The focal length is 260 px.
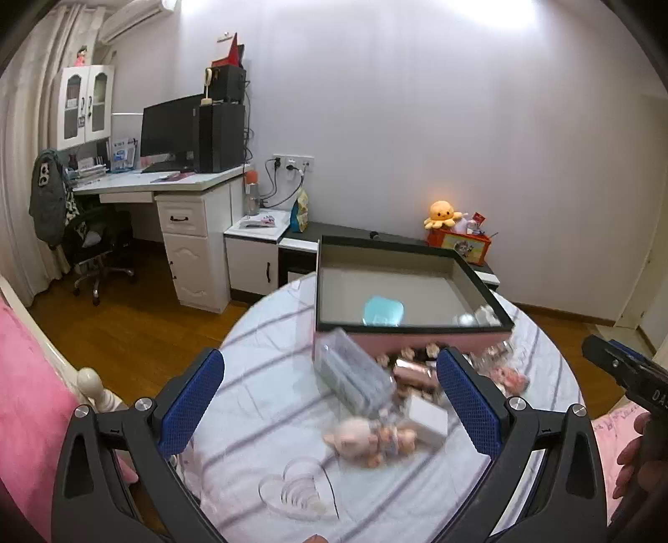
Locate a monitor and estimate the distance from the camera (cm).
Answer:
(175, 138), 121.1 cm

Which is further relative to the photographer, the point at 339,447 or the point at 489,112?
the point at 489,112

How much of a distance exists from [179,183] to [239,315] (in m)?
0.770

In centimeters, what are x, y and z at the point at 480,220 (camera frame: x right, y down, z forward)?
(91.8, -32.2, 133.0)

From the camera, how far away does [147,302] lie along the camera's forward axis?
1.313 meters

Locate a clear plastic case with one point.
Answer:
(353, 372)

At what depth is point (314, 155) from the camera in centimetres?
135.7

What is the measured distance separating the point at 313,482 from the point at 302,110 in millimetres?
1527

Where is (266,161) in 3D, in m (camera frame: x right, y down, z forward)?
(-0.365, -0.668, 1.399)

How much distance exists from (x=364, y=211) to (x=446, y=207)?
48.5 centimetres

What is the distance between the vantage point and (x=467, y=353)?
307 millimetres

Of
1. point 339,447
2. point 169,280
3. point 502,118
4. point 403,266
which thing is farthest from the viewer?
point 169,280

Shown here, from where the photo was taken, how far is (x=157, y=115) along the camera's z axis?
1141 mm

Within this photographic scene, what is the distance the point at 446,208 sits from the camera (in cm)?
123.5

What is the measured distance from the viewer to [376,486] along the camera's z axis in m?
0.168

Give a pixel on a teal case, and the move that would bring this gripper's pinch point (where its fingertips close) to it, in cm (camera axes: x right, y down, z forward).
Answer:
[383, 310], offset (7.4, 1.3, 20.0)

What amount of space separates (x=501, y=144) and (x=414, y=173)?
0.602 m

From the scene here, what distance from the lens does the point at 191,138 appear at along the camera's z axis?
47.60 inches

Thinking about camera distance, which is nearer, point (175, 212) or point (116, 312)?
point (175, 212)

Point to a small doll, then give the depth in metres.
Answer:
(368,437), 0.190 metres

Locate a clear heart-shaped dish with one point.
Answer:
[292, 493]

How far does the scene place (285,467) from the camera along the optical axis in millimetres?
180
